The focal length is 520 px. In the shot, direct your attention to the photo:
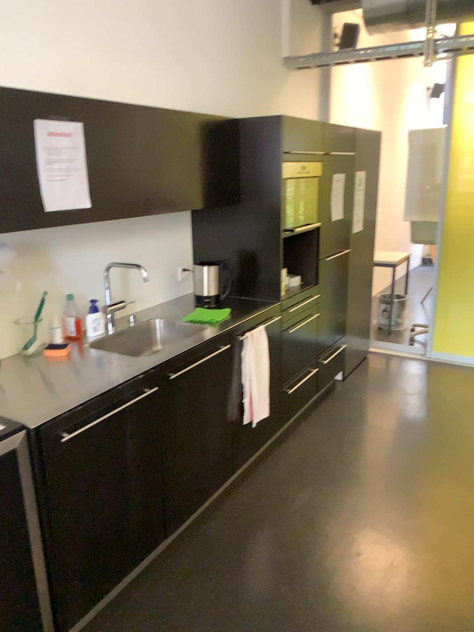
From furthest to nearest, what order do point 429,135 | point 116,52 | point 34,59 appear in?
1. point 429,135
2. point 116,52
3. point 34,59

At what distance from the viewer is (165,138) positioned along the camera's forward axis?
2.31 metres

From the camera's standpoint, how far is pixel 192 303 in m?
2.91

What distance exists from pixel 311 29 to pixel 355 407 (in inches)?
120

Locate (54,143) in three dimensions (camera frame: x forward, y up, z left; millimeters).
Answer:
(1800, 570, 624)

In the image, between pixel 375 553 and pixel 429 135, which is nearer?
pixel 375 553

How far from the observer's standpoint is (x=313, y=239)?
131 inches

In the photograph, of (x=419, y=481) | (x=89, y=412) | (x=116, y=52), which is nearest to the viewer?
(x=89, y=412)

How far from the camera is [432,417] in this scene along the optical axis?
3.48 m

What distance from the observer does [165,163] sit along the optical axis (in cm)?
233

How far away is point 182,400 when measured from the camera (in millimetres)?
2227

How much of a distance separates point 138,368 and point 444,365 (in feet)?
10.6

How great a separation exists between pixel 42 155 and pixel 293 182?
5.37ft

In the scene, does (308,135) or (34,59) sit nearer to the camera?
(34,59)

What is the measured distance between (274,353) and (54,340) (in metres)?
1.28

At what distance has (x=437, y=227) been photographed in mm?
4211

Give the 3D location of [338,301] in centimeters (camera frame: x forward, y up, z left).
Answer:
(392, 6, -77)

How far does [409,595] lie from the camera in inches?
80.3

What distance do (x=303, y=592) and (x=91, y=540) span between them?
86 cm

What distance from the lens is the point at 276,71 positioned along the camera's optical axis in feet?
12.8

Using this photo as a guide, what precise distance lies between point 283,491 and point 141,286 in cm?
132

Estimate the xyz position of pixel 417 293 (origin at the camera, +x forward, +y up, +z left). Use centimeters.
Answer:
(453, 13, -157)
